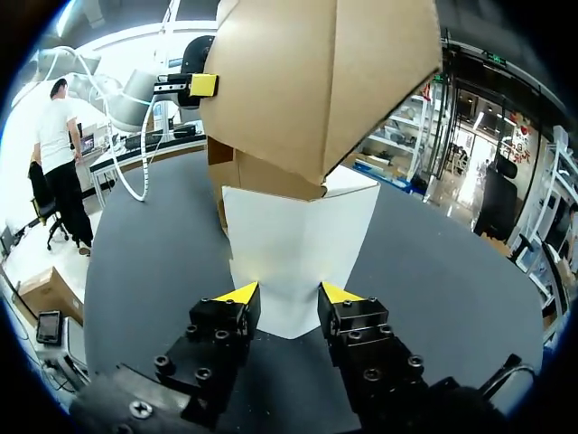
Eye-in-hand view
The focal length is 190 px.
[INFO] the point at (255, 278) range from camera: 109 millimeters
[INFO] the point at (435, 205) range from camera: 2129 millimeters
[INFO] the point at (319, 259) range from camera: 96 millimeters
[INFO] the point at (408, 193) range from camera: 2075 millimeters
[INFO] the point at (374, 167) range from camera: 2281 millimeters
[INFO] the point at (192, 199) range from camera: 336 millimeters
